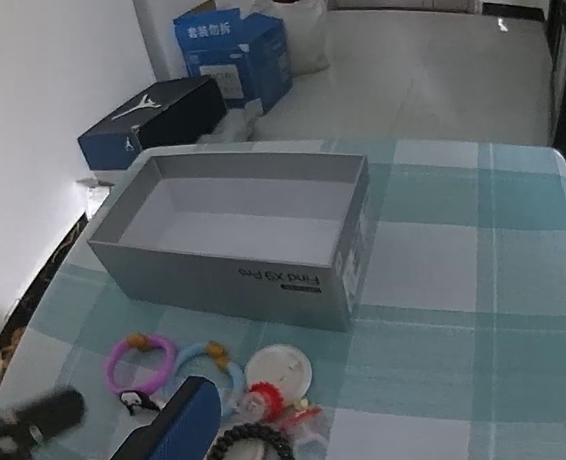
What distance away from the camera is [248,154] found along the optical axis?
304mm

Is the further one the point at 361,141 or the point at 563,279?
the point at 361,141

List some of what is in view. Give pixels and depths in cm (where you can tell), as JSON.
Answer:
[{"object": "open grey box", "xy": [230, 229], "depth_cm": 34.2}, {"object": "small penguin charm", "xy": [134, 402], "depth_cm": 23.5}, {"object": "pink ring bracelet", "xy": [141, 364]}, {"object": "teal checked table", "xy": [457, 332], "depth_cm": 23.0}]

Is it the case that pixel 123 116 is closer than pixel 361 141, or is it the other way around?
pixel 361 141

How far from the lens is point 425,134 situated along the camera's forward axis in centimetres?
112.9

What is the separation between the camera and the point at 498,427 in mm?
183

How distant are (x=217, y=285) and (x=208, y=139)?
904mm

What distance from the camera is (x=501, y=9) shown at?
1.827 metres

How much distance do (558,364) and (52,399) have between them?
0.263 m

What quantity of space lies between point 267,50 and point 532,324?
129.1 centimetres

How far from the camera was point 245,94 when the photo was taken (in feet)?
4.438

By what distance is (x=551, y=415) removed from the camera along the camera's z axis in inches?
6.91

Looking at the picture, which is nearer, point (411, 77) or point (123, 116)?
point (123, 116)

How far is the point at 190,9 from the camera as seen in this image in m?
1.367

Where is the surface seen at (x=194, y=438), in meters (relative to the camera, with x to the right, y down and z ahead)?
(-0.024, 0.048, 0.092)

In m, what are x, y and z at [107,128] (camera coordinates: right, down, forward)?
(-0.468, -0.261, 1.015)

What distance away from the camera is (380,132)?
118.4cm

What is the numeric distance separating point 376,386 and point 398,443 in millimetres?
37
